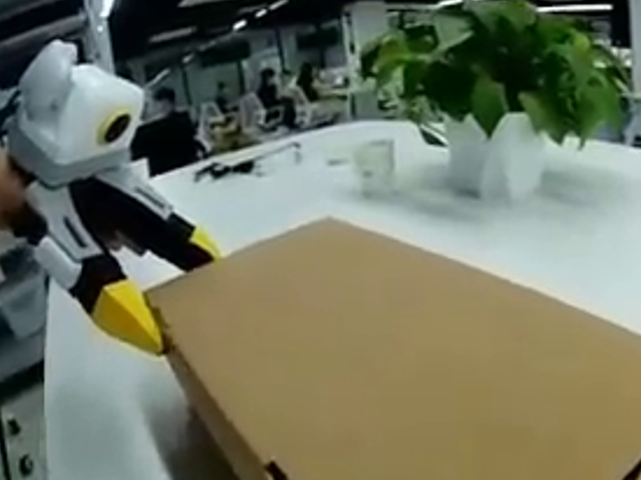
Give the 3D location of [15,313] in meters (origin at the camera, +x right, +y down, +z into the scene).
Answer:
(-1.493, 0.263, 2.050)

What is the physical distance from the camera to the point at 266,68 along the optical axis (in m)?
6.145

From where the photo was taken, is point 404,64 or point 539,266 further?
point 404,64

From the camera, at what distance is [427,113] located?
2.311 ft

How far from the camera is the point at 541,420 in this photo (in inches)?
5.06

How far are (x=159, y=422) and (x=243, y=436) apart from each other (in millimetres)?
206

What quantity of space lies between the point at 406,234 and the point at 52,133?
432 mm

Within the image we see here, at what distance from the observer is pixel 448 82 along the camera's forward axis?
2.013ft

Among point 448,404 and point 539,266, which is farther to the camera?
point 539,266

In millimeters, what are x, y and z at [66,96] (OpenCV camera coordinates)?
(-153, -92, 261)

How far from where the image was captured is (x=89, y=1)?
1984 mm

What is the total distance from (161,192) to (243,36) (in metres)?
5.766

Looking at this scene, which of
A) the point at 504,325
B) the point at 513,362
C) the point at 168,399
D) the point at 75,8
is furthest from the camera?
the point at 75,8

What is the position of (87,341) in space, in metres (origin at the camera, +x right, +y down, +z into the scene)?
(-0.257, 0.097, 0.488)

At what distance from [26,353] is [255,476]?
7.676 feet

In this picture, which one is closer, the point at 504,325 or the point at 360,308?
the point at 504,325

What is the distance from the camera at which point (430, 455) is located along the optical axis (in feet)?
0.415

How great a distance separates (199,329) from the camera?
0.785 feet

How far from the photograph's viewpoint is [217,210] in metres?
0.891

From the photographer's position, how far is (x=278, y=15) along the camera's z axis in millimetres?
6244

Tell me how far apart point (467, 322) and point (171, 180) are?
131.8cm

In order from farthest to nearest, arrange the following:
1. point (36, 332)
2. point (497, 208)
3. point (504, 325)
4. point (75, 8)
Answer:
point (75, 8) → point (36, 332) → point (497, 208) → point (504, 325)

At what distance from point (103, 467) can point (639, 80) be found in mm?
5780
